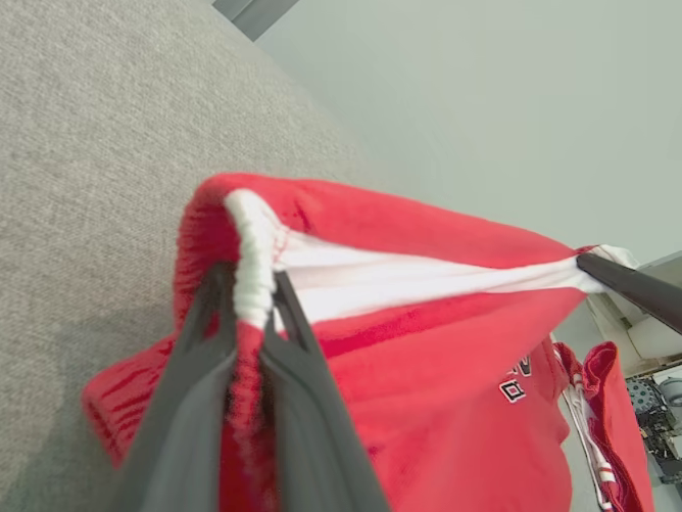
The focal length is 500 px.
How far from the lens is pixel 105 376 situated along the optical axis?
4.54 inches

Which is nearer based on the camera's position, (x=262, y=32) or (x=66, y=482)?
(x=66, y=482)

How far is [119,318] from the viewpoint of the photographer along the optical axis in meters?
0.129

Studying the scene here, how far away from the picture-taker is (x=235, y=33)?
0.306 metres

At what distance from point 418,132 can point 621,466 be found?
0.508 meters

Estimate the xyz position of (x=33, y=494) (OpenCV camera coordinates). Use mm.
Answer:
(-64, 51, 94)

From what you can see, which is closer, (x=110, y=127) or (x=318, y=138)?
(x=110, y=127)

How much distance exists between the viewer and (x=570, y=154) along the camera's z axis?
2.992 feet

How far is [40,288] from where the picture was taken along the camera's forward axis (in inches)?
4.44

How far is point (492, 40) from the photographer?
0.708m

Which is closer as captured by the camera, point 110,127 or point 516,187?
point 110,127

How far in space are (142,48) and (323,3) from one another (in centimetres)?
47.9

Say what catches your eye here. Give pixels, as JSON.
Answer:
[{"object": "garment", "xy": [440, 411]}]

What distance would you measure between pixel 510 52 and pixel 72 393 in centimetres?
75.0

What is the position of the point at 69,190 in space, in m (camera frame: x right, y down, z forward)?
(-0.078, -0.019, 0.133)

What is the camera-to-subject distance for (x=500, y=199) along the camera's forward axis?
38.34 inches

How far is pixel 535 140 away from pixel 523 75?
0.137 m

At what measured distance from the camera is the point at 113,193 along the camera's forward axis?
0.147 m
